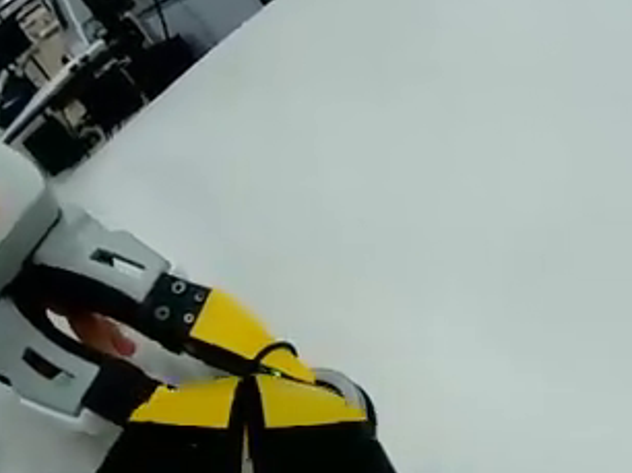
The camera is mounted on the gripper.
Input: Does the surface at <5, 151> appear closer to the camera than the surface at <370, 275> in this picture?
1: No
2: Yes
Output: 2
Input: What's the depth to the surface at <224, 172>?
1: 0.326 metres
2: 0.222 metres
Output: 1
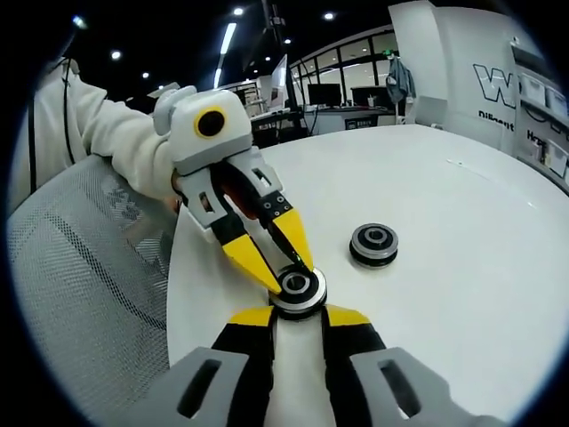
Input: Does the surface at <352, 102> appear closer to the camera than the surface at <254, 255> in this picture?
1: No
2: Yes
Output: 1
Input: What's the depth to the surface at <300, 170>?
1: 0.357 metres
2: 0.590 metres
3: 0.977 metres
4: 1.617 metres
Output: 1
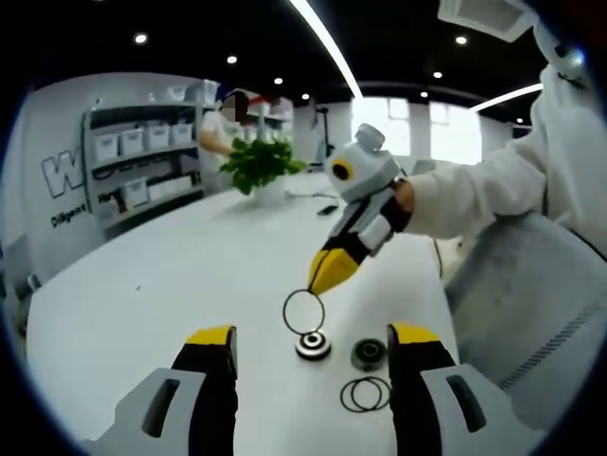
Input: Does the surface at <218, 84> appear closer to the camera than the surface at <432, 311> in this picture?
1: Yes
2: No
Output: 2
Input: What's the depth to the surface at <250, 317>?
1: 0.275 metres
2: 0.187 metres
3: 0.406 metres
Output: 1
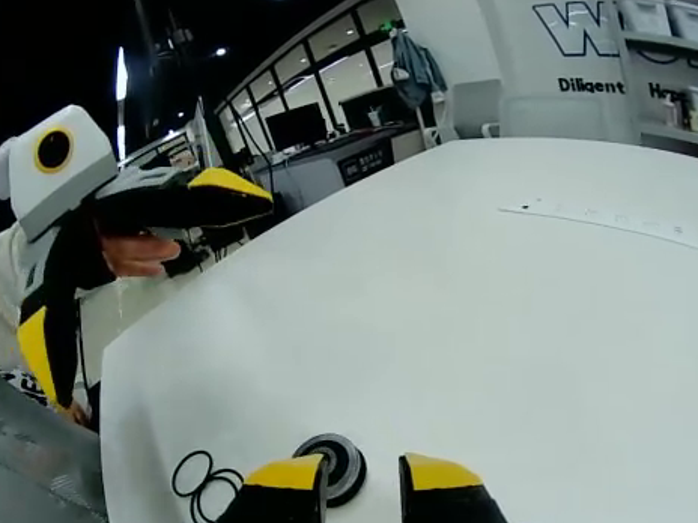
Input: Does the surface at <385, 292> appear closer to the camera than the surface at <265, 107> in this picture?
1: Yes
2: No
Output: 1
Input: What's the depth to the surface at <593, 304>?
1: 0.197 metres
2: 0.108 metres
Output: 1
